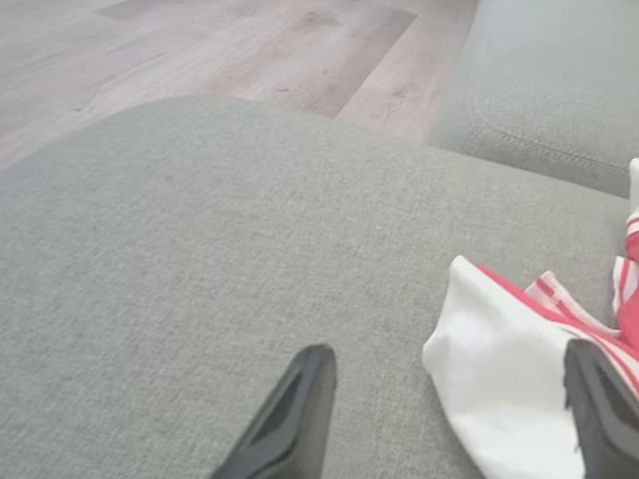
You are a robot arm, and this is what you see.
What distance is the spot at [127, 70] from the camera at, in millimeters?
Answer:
Approximately 1459 millimeters.
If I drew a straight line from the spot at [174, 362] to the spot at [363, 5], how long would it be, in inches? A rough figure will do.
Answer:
Approximately 90 inches.
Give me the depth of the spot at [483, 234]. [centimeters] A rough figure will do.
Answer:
Approximately 33 centimeters.
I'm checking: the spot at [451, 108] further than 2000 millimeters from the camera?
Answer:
No.
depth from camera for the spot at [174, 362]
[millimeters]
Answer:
Approximately 238 millimeters.
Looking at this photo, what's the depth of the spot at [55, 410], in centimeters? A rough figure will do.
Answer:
Approximately 22 centimeters.
